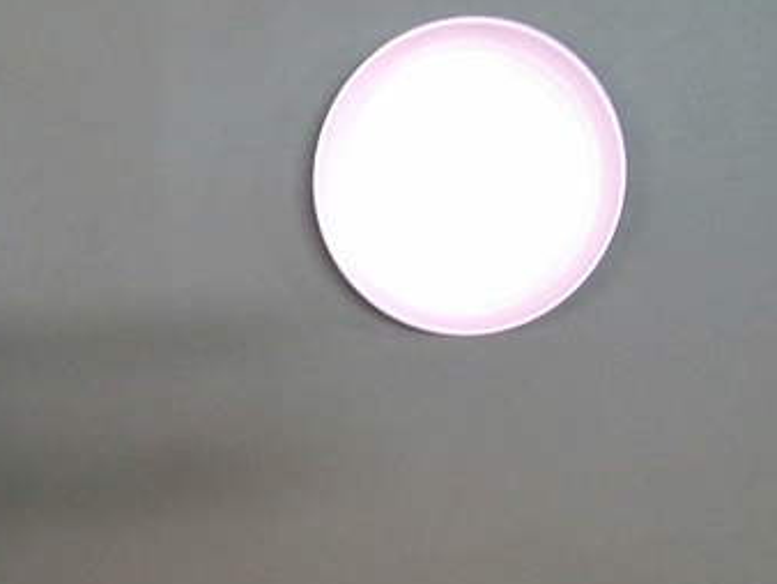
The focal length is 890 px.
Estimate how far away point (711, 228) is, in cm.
58.4
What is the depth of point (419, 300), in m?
0.584
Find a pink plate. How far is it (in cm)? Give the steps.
Location: (472, 164)
Edge pixels: (357, 288), (583, 62)
Apparent size = sqrt((583 - 357)^2 + (288 - 62)^2) = 320 px
Real size: about 19.8 cm
Depth = focal length * real size / apparent size = 890 * 19.8 / 320 = 55.1 cm
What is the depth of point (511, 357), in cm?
60.2
